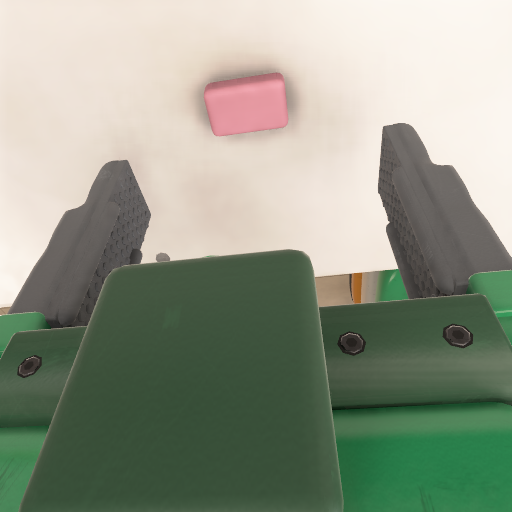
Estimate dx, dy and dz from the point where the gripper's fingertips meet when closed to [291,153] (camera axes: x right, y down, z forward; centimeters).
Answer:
(1.7, -1.8, 3.7)

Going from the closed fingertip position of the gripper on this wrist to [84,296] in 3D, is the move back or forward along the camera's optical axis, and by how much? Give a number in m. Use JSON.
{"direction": "back", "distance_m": 0.048}

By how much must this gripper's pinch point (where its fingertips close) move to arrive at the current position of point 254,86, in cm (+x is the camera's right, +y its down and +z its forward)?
(-0.1, -3.6, 0.3)

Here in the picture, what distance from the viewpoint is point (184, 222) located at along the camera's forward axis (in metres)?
0.224

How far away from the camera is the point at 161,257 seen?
6.2cm

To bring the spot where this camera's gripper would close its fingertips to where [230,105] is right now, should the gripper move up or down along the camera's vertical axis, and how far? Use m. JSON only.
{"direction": "up", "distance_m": 0.030}

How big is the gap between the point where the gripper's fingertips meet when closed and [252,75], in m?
0.045

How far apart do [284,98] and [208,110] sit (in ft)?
0.106

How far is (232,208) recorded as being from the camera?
216 millimetres

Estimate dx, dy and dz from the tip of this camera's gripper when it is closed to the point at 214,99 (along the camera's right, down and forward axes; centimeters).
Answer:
(-1.7, -3.2, 0.6)

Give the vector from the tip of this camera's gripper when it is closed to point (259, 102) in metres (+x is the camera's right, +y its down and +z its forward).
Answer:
(0.001, -0.031, 0.007)

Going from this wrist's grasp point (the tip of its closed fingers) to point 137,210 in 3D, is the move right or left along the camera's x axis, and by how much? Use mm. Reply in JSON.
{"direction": "left", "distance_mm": 47}

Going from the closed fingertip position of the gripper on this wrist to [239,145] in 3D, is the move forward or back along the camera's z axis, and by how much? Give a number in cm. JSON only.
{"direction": "forward", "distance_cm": 3.4}

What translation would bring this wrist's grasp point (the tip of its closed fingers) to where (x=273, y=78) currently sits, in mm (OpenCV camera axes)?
(7, -39, 4)

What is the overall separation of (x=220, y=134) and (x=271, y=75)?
0.106 ft

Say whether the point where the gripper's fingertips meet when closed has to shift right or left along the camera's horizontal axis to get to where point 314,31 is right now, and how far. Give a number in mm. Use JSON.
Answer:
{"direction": "right", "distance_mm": 23}

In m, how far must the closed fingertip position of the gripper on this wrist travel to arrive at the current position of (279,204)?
0.061

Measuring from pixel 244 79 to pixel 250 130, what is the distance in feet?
0.067

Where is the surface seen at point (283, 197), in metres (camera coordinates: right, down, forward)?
(0.015, -0.031, 0.211)

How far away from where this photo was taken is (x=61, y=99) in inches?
6.84
